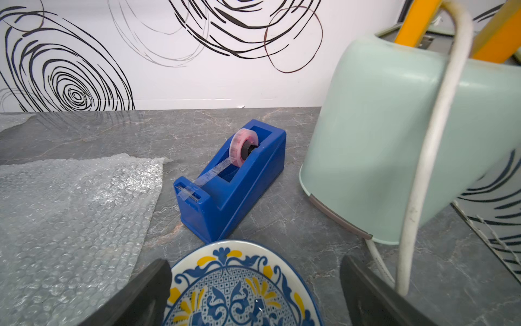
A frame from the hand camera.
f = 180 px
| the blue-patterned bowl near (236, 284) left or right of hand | Left |
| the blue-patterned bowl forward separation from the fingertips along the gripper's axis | 2.8 cm |
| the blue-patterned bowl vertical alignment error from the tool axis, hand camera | 6.0 cm down |
